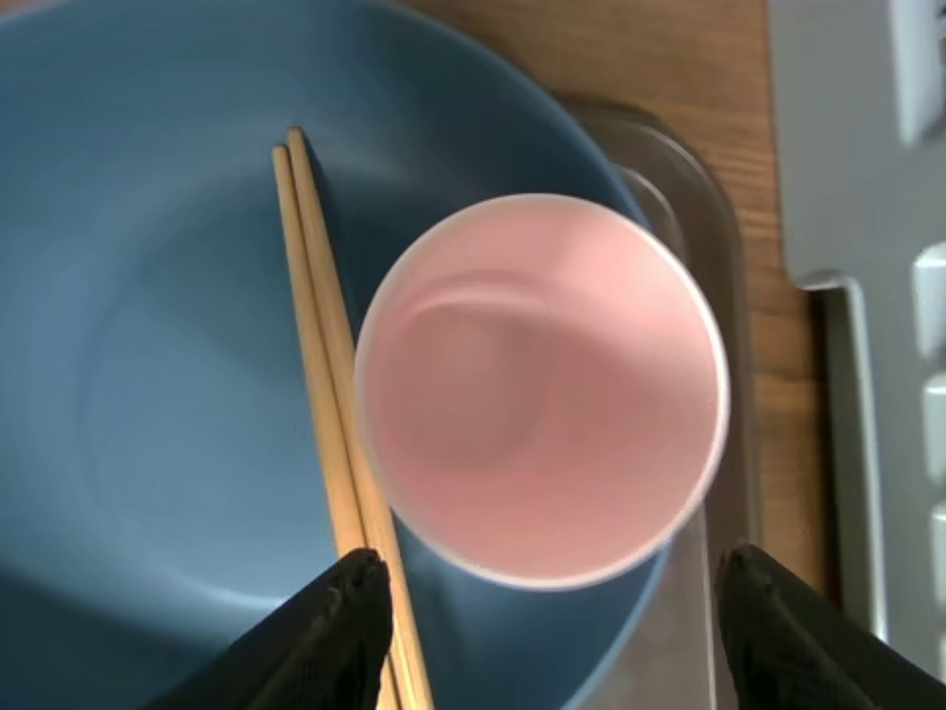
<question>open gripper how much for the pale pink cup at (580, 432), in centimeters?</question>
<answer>About 7.7 cm, judging by the image.</answer>
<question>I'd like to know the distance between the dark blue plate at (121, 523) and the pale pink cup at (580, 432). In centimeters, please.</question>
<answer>That's roughly 12.7 cm.</answer>
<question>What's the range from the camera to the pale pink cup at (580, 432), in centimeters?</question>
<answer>Estimated at 15.4 cm.</answer>
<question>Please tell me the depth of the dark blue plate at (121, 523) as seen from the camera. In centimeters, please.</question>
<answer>Roughly 17.1 cm.</answer>
